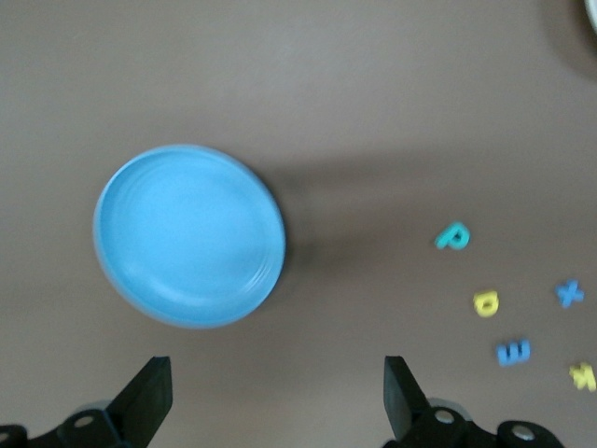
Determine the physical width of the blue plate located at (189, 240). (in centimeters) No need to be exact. The real width of the blue plate located at (189, 240) is roughly 20 centimeters.
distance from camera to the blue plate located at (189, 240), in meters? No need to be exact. In camera coordinates, the blue plate located at (189, 240) has a depth of 0.39 meters.
